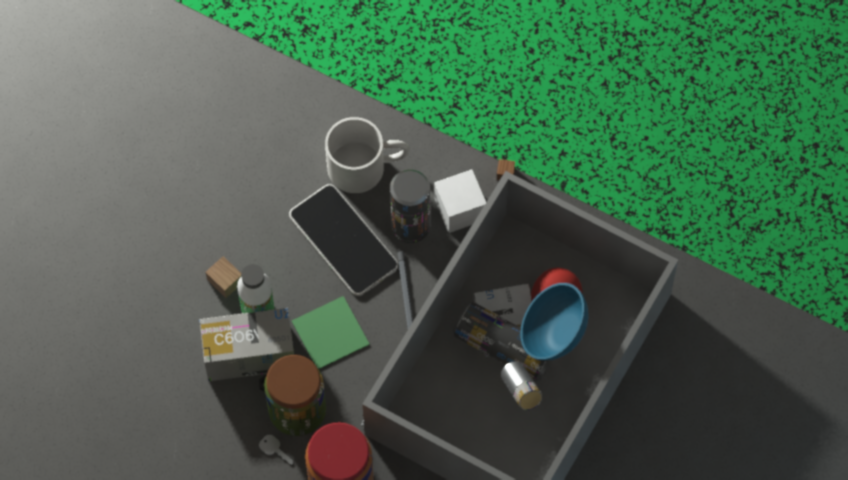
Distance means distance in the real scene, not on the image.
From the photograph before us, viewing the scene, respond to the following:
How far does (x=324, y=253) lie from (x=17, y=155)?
1.491 feet

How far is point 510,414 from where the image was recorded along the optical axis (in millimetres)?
3724

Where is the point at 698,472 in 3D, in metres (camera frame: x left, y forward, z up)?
(-0.362, 3.694, -0.307)

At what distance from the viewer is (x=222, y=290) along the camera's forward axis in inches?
148.76

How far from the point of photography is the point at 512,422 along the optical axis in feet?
12.202

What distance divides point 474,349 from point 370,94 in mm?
1210

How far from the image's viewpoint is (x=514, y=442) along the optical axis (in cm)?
370.8

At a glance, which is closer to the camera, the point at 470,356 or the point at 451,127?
the point at 470,356

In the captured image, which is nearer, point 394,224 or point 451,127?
point 394,224

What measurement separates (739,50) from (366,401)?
1.554m

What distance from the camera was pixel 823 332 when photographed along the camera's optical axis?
377.1 centimetres

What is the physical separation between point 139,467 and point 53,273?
1.004 ft

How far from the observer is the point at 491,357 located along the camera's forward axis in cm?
375.5

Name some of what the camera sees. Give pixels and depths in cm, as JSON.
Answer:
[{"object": "phone", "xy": [343, 240], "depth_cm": 381.8}, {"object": "can", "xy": [497, 339], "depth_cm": 368.7}]

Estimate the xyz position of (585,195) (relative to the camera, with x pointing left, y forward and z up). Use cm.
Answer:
(-27.8, 481.2, 7.7)

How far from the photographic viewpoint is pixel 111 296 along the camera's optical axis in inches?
149.44

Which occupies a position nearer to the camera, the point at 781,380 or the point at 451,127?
the point at 781,380

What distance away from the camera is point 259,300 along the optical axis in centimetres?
369.3
